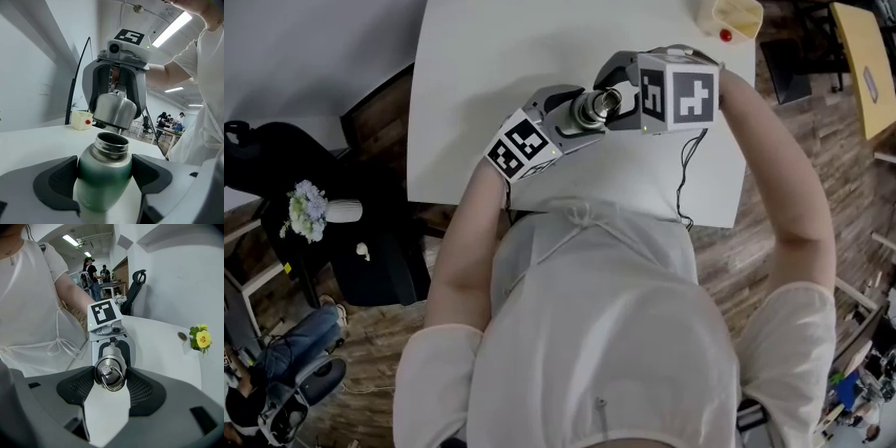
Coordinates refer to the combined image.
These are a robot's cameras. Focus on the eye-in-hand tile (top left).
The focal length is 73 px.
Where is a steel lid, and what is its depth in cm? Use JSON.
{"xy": [114, 109], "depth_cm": 7.2}
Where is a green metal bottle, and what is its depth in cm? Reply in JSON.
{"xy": [102, 181], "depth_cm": 6.7}
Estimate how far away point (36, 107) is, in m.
0.539
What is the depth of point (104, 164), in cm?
7.2
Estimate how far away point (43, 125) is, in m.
0.694
